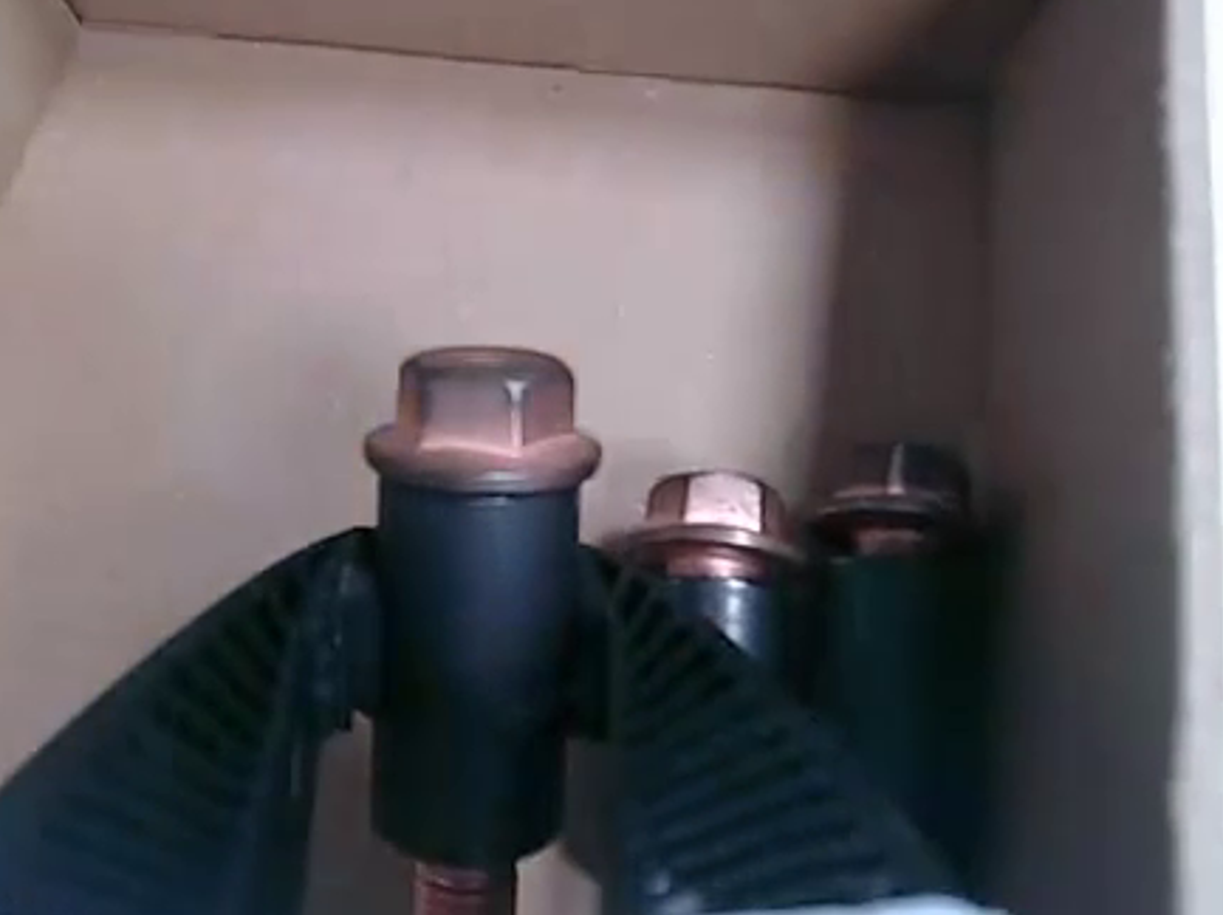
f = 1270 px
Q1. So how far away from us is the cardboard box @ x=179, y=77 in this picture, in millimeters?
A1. Looks like 196 mm.

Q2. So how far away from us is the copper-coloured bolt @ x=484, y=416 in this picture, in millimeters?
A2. Looks like 119 mm.

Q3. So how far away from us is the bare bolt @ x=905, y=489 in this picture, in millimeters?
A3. Looks like 140 mm.

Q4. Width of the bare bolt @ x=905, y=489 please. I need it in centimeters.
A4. Best guess: 1.5 cm.

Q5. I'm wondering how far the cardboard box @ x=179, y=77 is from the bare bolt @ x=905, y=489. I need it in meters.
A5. Around 0.124 m.

